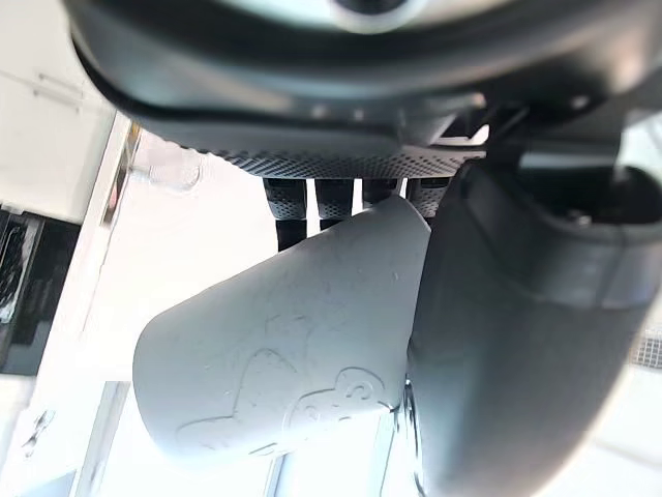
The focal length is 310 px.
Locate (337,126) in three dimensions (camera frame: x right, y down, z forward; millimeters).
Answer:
(-2, -26, 58)

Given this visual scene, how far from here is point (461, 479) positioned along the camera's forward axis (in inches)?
2.61

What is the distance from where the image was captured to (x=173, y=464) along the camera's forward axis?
0.305 ft

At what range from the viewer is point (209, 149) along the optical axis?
0.220 ft

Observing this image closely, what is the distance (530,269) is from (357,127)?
0.126 ft

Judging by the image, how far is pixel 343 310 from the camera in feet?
0.28

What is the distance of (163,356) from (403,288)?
0.07m

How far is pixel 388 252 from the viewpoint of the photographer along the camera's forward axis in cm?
8.7

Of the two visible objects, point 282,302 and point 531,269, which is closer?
point 531,269

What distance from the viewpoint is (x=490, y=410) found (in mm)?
56

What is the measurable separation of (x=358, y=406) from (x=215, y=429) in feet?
0.14

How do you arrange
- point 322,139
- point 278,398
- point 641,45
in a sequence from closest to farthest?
1. point 641,45
2. point 322,139
3. point 278,398

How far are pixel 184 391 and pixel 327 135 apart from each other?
80 millimetres

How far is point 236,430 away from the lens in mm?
88

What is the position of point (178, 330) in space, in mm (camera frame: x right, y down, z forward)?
(-52, 20, 94)

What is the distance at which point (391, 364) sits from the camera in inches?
3.17

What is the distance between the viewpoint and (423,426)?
7.1cm

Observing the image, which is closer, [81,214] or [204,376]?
[204,376]

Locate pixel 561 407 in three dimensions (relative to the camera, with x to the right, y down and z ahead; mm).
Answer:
(37, 25, 54)

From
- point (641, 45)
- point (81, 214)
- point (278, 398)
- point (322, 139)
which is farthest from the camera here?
point (81, 214)

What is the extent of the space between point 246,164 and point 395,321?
0.183 feet
